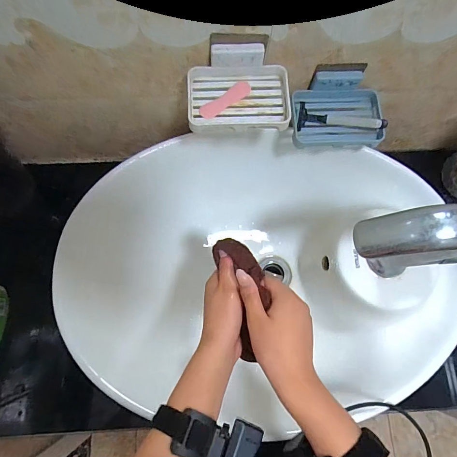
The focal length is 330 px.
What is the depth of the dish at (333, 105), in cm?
45.9
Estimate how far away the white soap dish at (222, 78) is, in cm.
40.7
